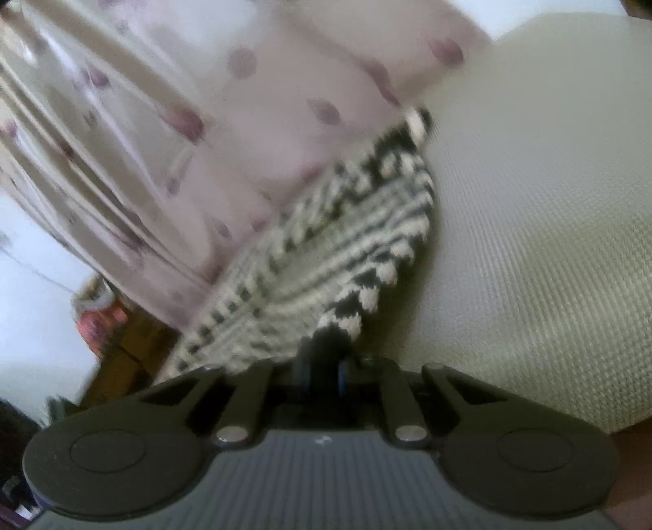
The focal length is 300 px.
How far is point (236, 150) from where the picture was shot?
713 mm

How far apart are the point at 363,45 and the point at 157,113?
20.78 inches

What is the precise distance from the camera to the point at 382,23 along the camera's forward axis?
0.440 metres

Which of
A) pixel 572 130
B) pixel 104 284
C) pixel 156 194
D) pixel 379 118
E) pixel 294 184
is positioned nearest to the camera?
pixel 572 130

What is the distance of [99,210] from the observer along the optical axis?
91.7cm

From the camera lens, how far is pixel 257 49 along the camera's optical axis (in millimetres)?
530

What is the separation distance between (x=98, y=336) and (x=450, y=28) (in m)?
1.684

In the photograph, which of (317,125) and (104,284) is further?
(104,284)

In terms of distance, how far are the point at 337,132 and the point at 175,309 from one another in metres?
1.097

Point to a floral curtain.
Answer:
[163, 122]

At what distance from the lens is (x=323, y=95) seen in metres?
0.598

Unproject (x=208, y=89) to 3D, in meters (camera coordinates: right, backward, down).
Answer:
(-0.291, -0.610, -0.453)

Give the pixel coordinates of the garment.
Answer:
(326, 253)

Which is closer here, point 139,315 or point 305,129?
point 305,129

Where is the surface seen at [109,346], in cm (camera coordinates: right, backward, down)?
(-100.8, -112.2, 33.4)

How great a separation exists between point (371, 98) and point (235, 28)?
352 mm

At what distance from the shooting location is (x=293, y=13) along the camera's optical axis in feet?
1.465

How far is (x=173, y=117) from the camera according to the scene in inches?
24.76

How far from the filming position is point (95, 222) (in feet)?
3.383
